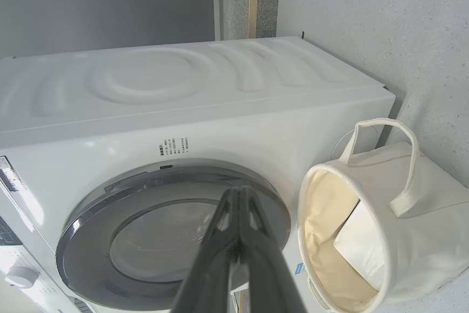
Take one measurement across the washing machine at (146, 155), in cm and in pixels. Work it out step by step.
Real size ≈ 70.0 cm
Edges: (138, 47), (159, 310)
Apparent size = √((159 − 138)² + (310 − 47)²) = 264 px
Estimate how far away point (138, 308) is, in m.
0.68
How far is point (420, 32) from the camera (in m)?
0.53
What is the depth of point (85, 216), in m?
0.46
